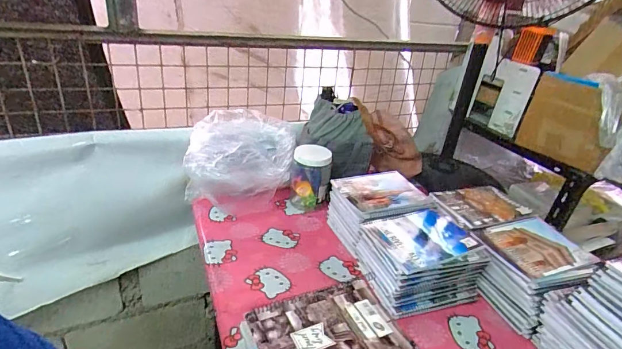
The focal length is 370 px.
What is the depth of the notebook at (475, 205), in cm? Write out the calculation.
Edges: (431, 193), (533, 215)
True size ~ 24.4 cm
Size in pixels = sqrt((533 - 431)**2 + (215 - 193)**2) = 104 px
Depth = focal length * true size / size in pixels = 370 * 24.4 / 104 = 86.8 cm
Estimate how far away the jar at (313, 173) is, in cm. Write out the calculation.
Edges: (313, 144), (306, 211)
True size ~ 17.9 cm
Size in pixels = sqrt((313 - 306)**2 + (211 - 144)**2) = 67 px
Depth = focal length * true size / size in pixels = 370 * 17.9 / 67 = 98.9 cm
